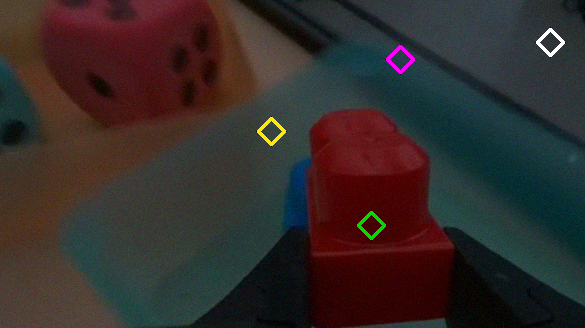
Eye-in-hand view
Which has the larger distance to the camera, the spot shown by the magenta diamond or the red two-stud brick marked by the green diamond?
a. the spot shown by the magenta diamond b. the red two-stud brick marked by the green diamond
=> a
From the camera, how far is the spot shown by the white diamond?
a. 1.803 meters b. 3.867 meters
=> a
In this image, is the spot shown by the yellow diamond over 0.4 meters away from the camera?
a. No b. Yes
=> a
